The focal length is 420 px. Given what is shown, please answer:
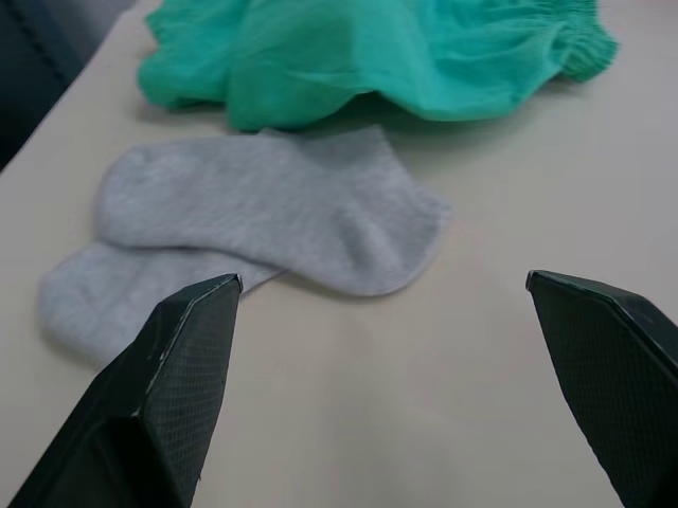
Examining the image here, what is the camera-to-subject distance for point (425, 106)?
202 millimetres

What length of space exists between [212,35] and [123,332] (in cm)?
22.7

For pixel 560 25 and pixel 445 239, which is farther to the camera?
pixel 560 25

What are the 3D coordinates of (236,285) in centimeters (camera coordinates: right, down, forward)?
(-2.4, 0.8, 9.8)

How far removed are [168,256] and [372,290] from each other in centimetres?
9.3

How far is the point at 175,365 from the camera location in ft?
0.209

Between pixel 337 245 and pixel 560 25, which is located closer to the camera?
pixel 337 245

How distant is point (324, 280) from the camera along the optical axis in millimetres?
173

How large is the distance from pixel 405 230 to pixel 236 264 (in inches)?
2.99

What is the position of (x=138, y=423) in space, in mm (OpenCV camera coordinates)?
(-27, 23, 55)

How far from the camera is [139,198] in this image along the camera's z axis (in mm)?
213

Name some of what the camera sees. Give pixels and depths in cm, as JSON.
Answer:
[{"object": "socks", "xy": [254, 223], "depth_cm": 19.4}]

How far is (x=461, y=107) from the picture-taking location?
0.686ft

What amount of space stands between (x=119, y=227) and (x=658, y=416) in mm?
212

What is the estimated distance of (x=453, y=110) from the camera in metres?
0.205

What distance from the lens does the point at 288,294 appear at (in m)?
0.177

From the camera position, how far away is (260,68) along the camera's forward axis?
244 mm

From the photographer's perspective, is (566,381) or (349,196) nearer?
(566,381)
